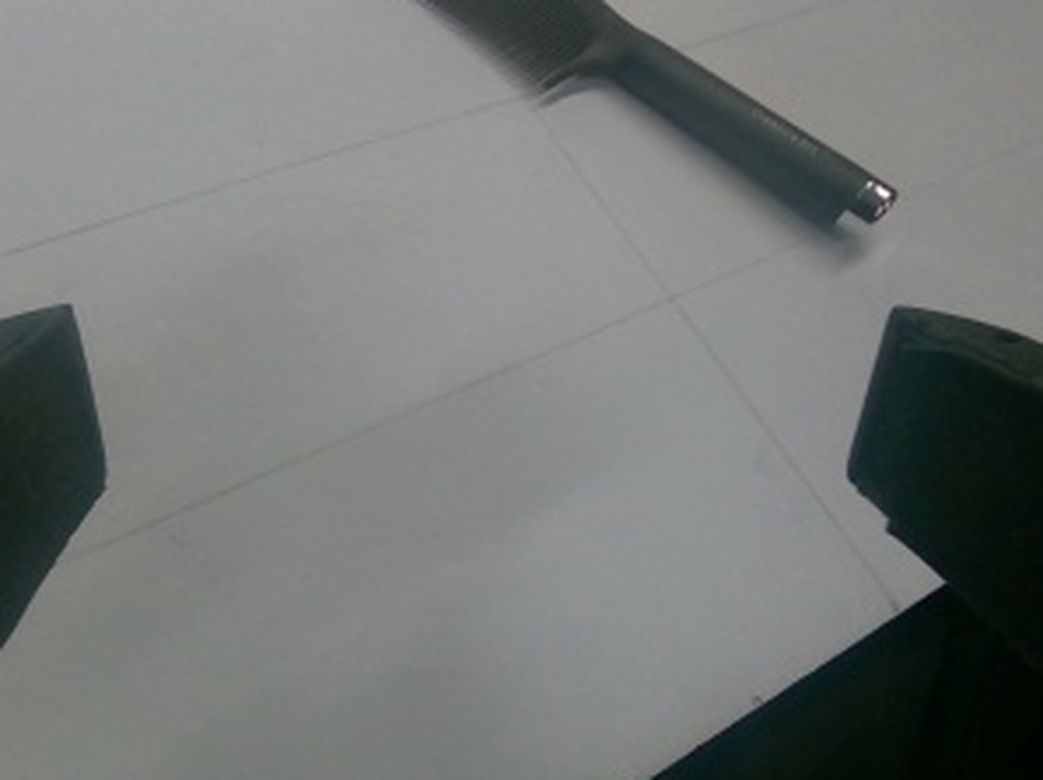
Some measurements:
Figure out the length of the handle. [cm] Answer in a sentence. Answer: End to end, the handle spans about 10.2 cm.
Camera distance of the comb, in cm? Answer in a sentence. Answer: The comb sits 27.6 cm from the camera.
